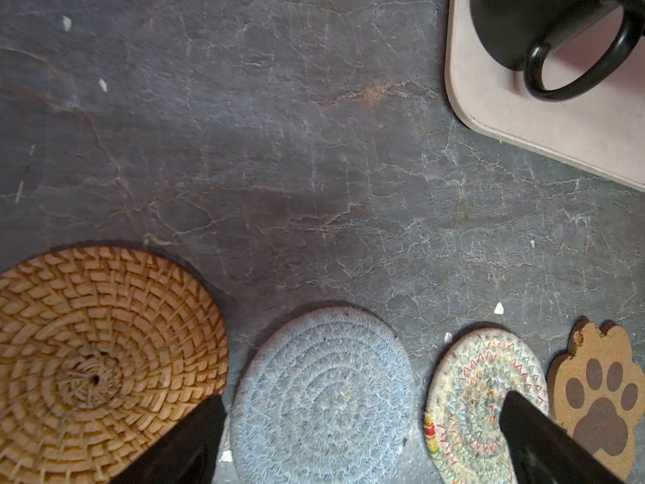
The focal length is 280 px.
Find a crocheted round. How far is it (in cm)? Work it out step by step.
Location: (319, 428)
Edges: (233, 404), (411, 402)
Apparent size = √((411 − 233)² + (404 − 402)²) = 178 px
True size ≈ 10.1 cm
Distance = focal length × true size ÷ apparent size = 280 × 10.1 ÷ 178 = 15.9 cm
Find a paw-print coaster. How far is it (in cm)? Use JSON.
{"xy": [595, 378], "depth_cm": 23.2}
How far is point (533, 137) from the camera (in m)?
0.230
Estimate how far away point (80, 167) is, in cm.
13.2
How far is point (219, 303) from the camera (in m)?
0.148
